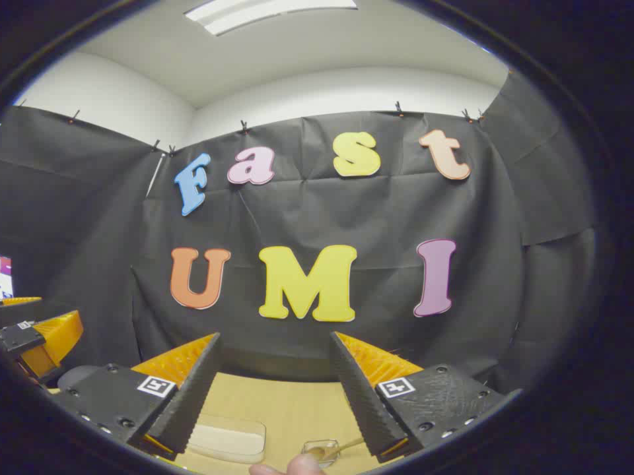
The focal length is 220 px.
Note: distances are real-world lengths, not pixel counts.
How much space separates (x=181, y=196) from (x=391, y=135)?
1.131m

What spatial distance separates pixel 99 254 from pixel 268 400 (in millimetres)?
1111

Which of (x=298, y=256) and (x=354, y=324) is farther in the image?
(x=298, y=256)

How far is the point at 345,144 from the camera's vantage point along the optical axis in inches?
35.39

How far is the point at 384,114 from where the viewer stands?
3.112 ft

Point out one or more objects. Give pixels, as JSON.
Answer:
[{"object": "wooden spoon", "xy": [325, 450]}, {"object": "cream container", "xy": [227, 441]}]

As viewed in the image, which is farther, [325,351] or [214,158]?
[214,158]

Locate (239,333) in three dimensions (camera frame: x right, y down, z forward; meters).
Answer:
(-0.281, 0.412, 0.706)

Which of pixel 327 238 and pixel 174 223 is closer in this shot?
pixel 327 238

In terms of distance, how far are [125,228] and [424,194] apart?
145.1cm

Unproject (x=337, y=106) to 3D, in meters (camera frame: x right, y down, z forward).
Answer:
(0.280, -1.440, 1.748)

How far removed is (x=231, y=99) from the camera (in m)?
1.999

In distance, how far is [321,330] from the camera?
0.675 meters

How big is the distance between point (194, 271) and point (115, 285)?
1.704 ft

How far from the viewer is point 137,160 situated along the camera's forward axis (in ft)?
3.151

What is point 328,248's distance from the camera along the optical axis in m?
0.755

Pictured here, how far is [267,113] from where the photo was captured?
1938mm

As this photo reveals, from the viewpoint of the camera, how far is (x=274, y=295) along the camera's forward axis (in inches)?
29.06
